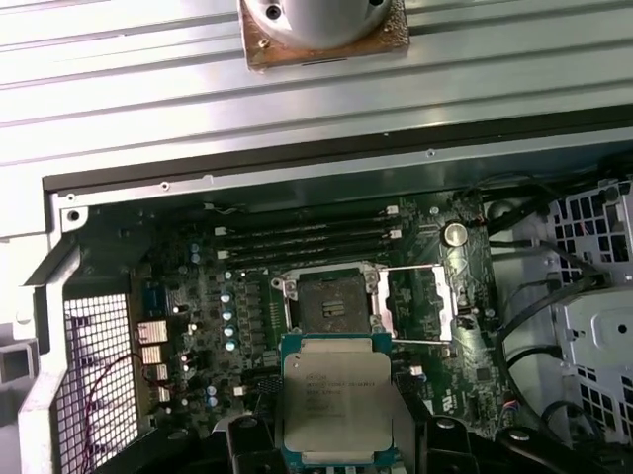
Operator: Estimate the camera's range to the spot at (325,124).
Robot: about 37.3 cm
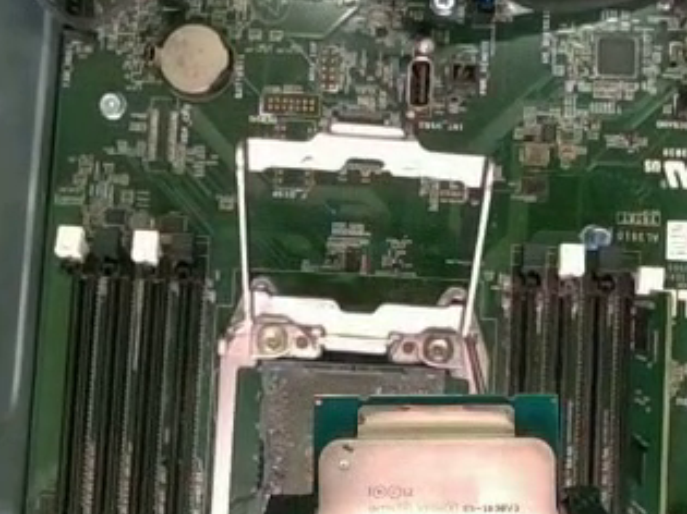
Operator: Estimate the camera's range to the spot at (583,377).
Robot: about 24.3 cm
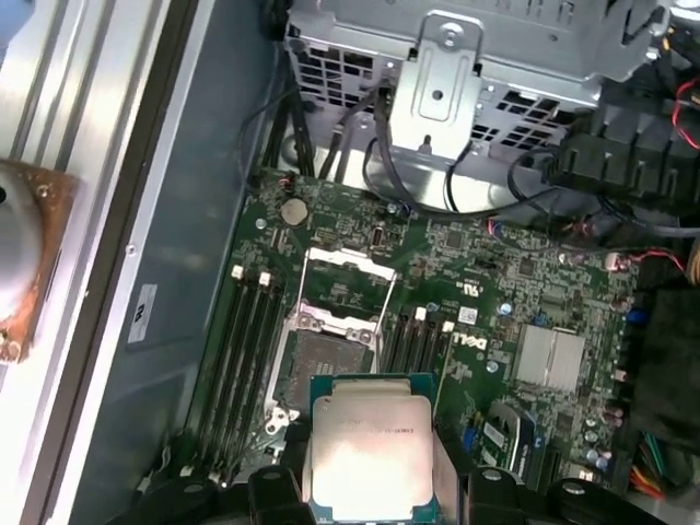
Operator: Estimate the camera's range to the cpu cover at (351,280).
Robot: about 32.8 cm
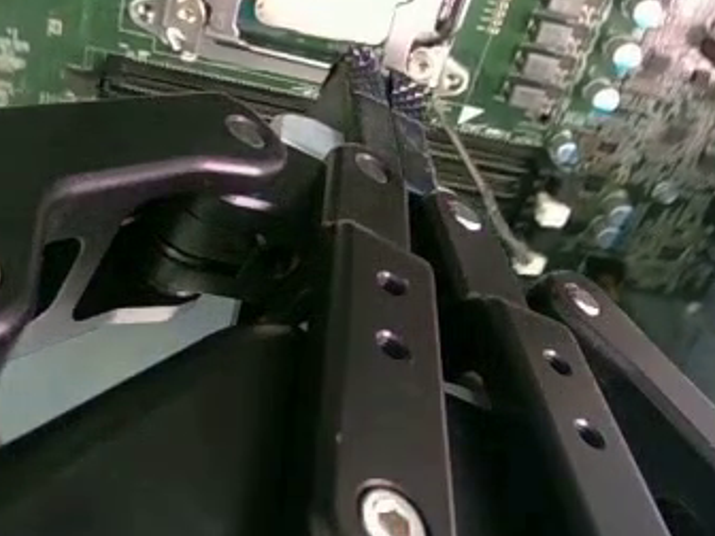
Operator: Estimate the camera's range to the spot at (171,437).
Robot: about 7.1 cm
